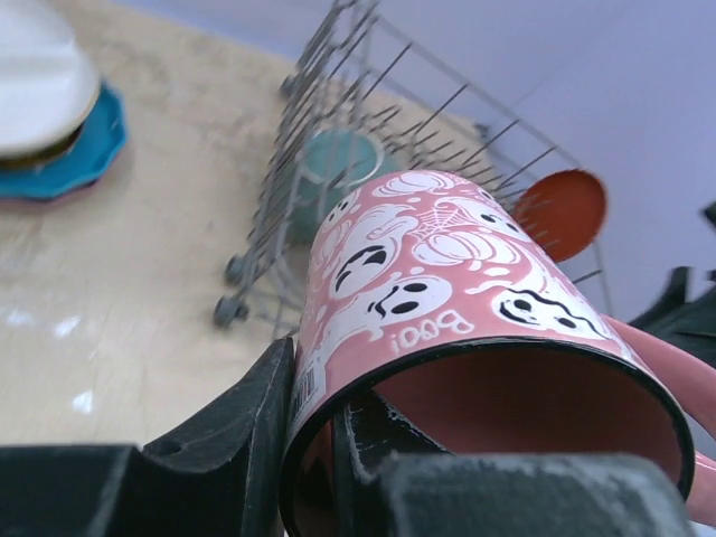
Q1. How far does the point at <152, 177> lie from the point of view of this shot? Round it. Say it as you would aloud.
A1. Fifty-three centimetres

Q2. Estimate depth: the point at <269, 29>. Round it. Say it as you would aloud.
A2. Seventy-three centimetres

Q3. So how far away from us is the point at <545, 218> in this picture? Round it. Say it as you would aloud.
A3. Eighty-one centimetres

